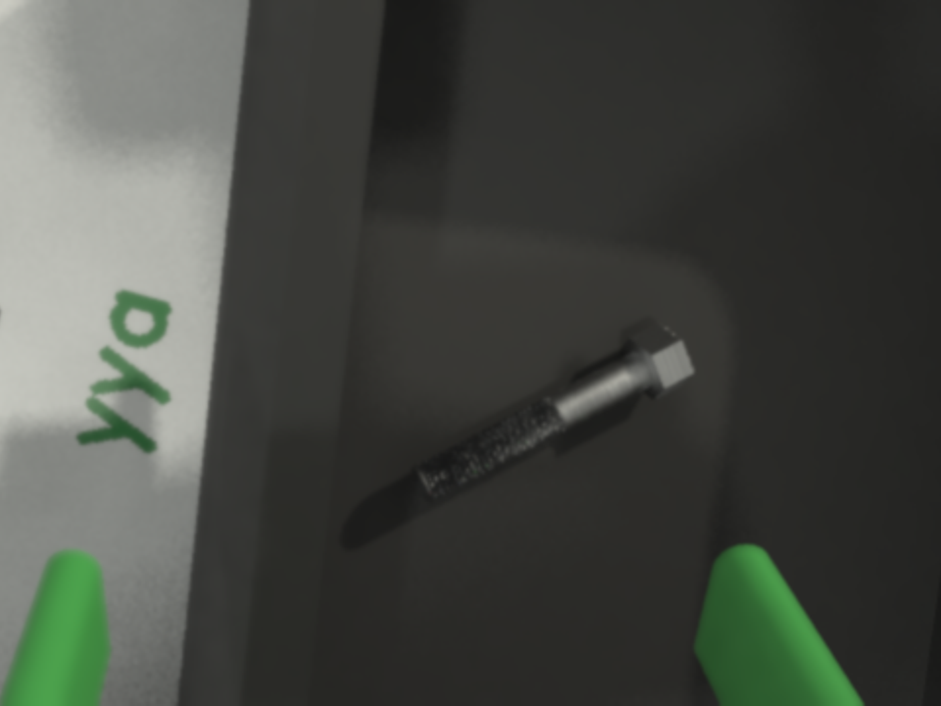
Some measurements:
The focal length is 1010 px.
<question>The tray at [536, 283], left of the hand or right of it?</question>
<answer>Right.</answer>
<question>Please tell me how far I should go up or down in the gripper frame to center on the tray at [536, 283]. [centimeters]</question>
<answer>Up: 0.2 cm.</answer>
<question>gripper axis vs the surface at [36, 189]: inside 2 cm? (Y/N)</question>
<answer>N.</answer>
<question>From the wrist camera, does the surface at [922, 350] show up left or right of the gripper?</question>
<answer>Right.</answer>
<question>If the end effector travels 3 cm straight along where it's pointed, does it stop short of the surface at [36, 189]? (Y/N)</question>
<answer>Y.</answer>
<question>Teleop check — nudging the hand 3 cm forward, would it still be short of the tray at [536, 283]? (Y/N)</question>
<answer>Y.</answer>
